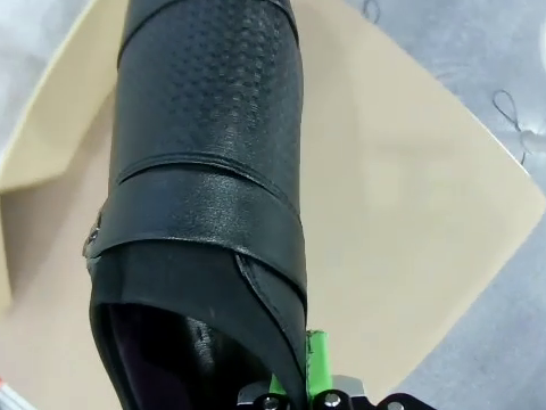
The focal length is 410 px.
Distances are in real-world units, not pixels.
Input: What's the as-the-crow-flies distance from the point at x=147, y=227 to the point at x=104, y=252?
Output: Somewhere around 1.4 centimeters.
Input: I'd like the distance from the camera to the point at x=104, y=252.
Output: The point at x=104, y=252 sits about 9.9 centimeters away.
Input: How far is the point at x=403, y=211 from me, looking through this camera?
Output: It's 35.4 centimeters away.
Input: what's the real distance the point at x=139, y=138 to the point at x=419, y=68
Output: Roughly 28.7 centimeters.
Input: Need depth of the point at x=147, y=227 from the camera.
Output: It's 9.7 centimeters away.
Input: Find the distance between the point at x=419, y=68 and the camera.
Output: It's 32.7 centimeters away.
